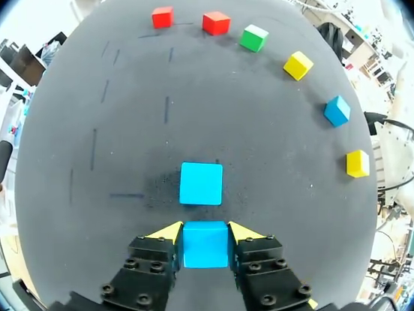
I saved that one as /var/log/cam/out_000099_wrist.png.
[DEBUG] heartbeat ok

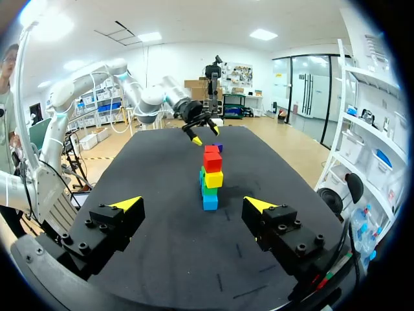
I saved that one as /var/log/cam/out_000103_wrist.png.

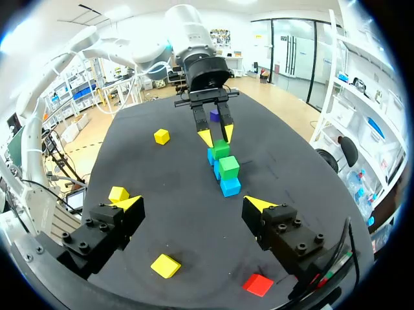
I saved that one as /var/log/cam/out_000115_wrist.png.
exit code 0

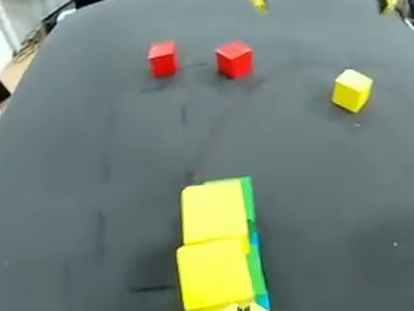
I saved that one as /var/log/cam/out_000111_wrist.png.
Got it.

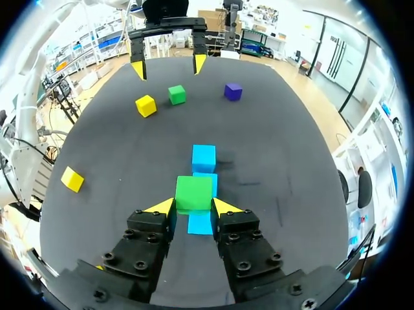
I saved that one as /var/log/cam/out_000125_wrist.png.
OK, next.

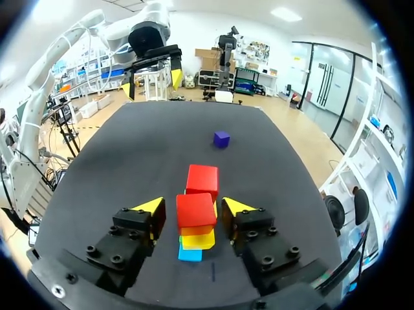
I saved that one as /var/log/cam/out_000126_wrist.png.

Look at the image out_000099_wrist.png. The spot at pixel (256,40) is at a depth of 171 millimeters.
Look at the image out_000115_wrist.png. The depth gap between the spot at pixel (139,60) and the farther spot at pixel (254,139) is 139 millimeters.
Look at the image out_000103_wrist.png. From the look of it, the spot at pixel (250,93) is 4239 millimeters from the camera.
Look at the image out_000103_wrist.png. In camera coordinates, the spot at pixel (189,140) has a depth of 640 millimeters.
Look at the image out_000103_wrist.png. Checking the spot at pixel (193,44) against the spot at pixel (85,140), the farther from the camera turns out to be the spot at pixel (193,44).
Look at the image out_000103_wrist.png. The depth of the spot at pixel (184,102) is 527 millimeters.
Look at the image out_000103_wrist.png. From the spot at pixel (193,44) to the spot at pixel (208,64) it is 862 millimeters.
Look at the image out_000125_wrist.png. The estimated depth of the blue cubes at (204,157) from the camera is 177 millimeters.
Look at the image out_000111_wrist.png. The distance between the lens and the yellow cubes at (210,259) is 133 millimeters.
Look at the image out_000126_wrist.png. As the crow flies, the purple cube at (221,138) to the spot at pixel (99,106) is 3120 millimeters.
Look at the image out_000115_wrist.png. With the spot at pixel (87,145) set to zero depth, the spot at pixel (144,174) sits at -1342 millimeters.
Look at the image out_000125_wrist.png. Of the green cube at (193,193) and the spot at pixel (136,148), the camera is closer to the green cube at (193,193).
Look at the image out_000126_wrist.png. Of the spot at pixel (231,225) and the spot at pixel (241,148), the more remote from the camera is the spot at pixel (241,148).
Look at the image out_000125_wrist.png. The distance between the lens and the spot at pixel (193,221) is 135 millimeters.
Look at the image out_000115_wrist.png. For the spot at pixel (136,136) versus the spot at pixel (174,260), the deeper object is the spot at pixel (136,136).
